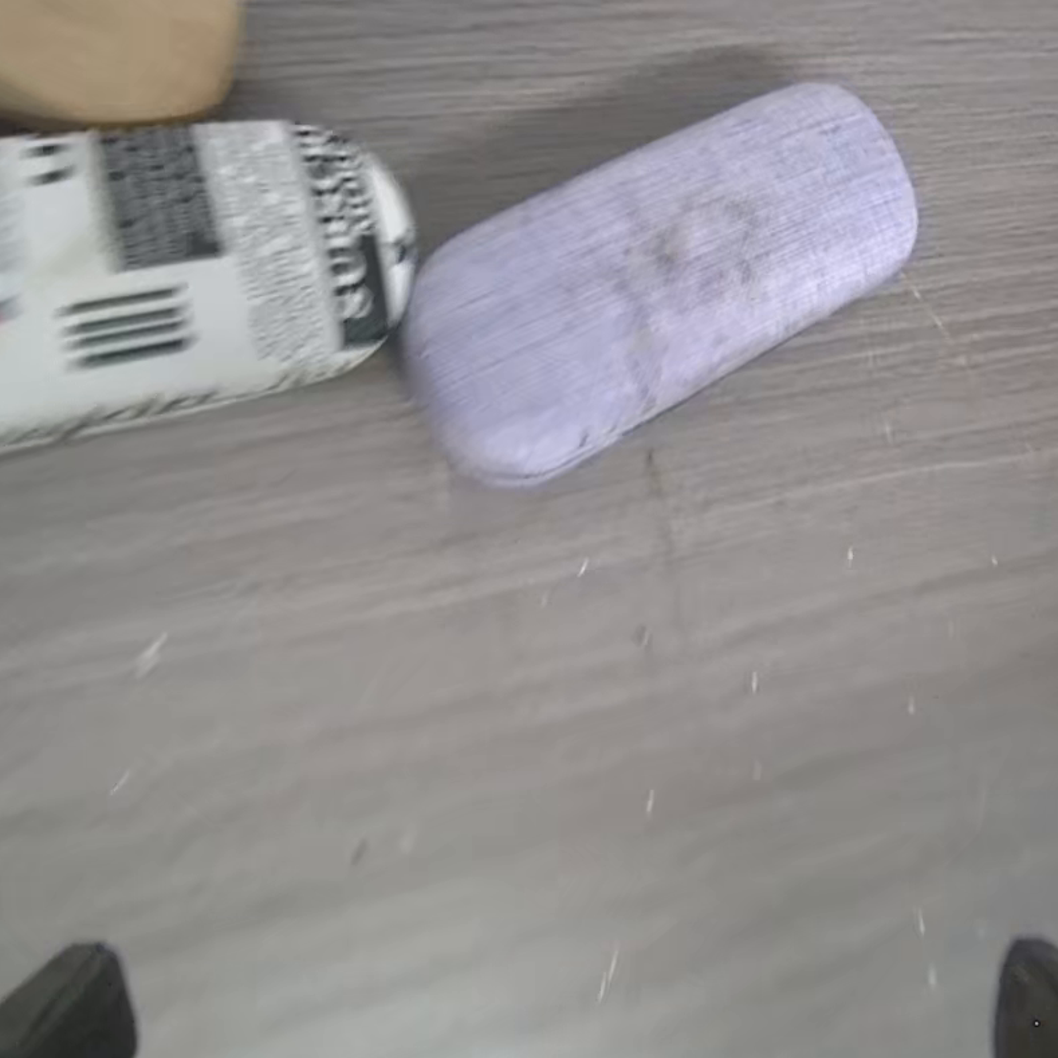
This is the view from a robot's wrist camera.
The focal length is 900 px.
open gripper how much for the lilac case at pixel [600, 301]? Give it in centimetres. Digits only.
5.7
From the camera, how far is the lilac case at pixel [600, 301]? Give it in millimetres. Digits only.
218
